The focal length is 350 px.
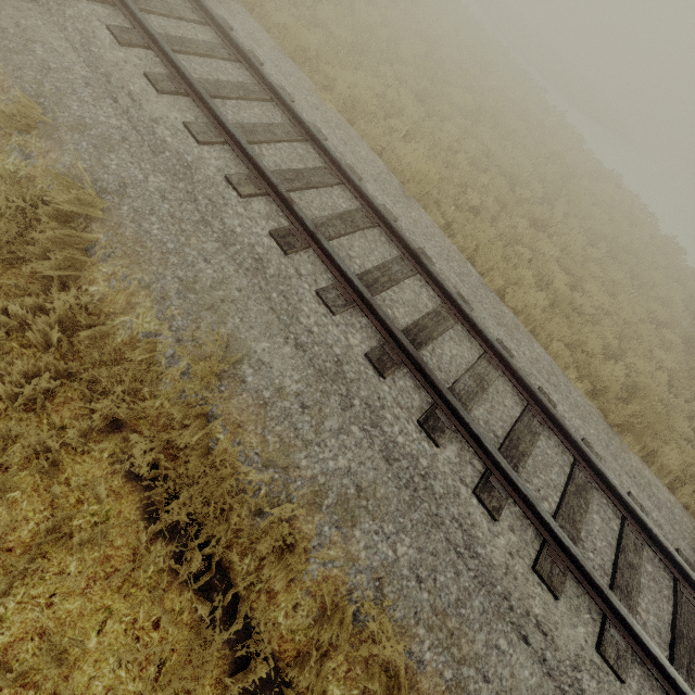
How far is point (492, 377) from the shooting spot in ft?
16.5

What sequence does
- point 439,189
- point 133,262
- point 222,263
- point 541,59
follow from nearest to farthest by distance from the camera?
point 133,262 < point 222,263 < point 439,189 < point 541,59

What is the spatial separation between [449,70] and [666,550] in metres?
16.7

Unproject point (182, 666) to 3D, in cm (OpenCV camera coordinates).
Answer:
(-129, 249, 271)

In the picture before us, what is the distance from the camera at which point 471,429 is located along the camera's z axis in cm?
411

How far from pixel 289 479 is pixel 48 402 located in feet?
7.49

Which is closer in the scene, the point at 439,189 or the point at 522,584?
the point at 522,584

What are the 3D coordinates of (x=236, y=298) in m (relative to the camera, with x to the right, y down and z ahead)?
(-1.26, -0.56, 3.93)

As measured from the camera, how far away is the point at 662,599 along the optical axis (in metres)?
4.50

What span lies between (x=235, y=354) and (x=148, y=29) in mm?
5177

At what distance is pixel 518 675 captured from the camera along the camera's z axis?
332 centimetres

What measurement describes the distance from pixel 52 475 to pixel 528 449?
5156 mm

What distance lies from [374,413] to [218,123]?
4.55 metres

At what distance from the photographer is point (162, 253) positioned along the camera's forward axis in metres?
3.79

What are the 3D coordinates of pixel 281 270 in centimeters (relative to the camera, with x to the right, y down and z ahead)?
(-80, -94, 426)

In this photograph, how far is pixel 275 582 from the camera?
124 inches

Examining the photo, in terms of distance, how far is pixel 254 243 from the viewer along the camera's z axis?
4281 mm

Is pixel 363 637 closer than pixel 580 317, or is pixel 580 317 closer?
pixel 363 637

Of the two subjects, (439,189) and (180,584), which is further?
(439,189)

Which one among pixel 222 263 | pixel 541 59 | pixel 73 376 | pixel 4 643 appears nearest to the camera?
pixel 4 643

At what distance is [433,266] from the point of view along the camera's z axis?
5.87 meters

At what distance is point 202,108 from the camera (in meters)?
4.95

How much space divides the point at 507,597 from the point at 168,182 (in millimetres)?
6064
